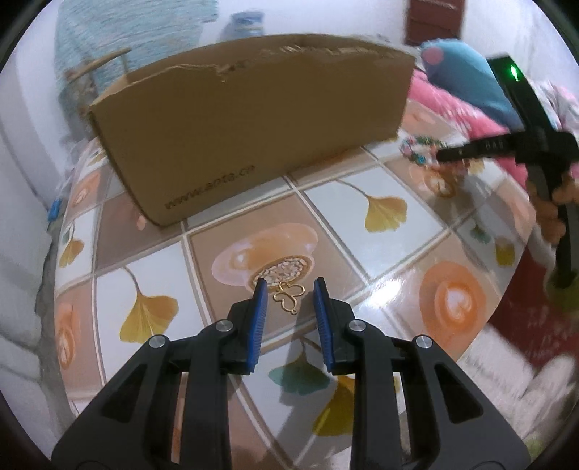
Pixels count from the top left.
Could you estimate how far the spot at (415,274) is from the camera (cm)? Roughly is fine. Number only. 14
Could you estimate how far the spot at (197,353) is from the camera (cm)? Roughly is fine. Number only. 6
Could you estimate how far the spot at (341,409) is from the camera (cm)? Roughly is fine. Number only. 9
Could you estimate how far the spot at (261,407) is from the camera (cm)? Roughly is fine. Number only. 9
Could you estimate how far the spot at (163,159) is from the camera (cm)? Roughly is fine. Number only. 12
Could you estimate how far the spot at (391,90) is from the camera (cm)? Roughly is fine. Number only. 18
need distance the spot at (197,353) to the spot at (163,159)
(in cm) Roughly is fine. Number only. 12
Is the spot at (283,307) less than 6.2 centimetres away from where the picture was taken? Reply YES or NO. NO
